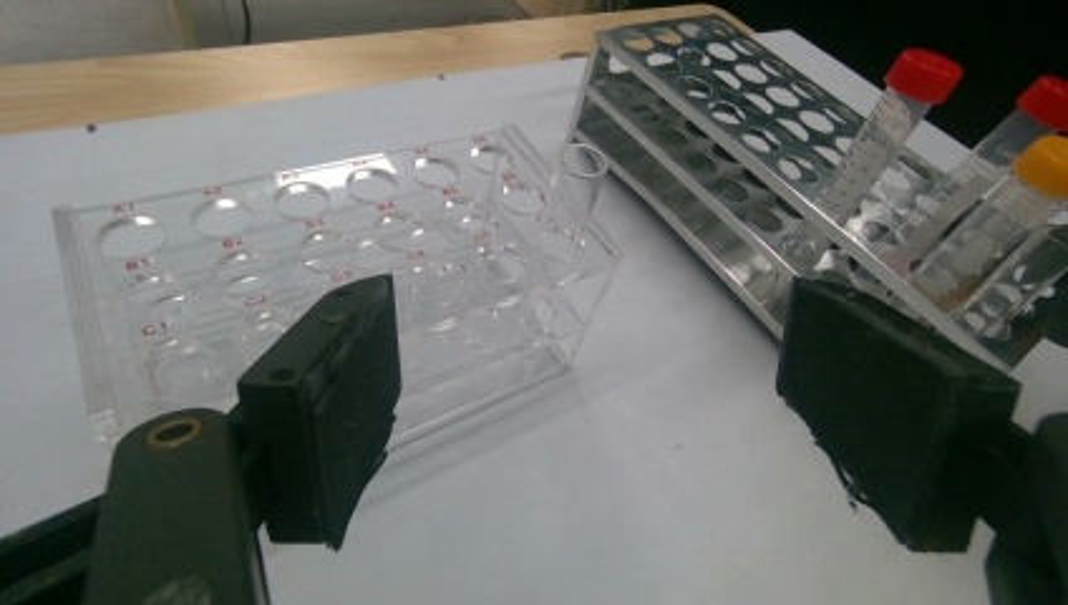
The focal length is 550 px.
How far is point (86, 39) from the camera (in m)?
1.475
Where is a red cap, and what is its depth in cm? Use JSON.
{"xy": [925, 74], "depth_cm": 18.9}
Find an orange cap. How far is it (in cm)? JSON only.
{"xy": [1039, 167], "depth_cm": 18.4}
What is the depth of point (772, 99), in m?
0.283
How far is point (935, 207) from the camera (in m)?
0.244
